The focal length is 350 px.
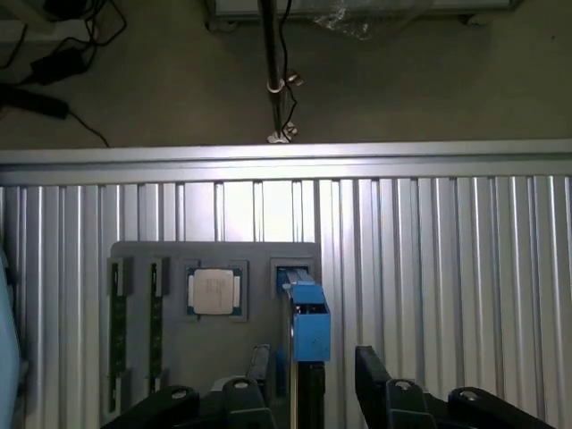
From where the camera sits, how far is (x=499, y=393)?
346 millimetres

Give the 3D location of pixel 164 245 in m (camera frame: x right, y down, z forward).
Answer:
(-0.120, 0.026, 0.347)

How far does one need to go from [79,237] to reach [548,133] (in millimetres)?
1418

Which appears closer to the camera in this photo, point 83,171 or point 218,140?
point 83,171

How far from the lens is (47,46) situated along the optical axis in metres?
1.193

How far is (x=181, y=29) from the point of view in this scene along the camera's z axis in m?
1.203

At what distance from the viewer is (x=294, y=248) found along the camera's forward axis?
0.346m

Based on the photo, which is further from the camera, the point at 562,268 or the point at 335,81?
the point at 335,81

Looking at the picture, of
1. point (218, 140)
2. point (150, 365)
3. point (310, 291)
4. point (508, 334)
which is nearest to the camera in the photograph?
point (310, 291)

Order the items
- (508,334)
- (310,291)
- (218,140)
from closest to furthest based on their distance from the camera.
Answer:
(310,291) → (508,334) → (218,140)

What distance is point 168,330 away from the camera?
34.2cm

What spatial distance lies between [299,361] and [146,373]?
0.215m

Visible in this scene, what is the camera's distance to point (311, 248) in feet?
1.138

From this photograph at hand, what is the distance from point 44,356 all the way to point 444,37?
1.400 meters

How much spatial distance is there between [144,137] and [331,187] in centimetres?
99.9

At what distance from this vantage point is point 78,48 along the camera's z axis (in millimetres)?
1186

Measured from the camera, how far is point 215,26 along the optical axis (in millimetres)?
1182

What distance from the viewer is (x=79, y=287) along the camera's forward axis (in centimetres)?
34.7

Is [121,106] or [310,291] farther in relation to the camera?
[121,106]

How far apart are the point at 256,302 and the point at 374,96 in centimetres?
102.5

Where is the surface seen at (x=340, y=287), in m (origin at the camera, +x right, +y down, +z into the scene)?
(0.055, 0.068, 0.350)

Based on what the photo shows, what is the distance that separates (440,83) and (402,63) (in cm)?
14.5

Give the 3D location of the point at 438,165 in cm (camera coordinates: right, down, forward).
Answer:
(15.6, -5.4, 35.8)
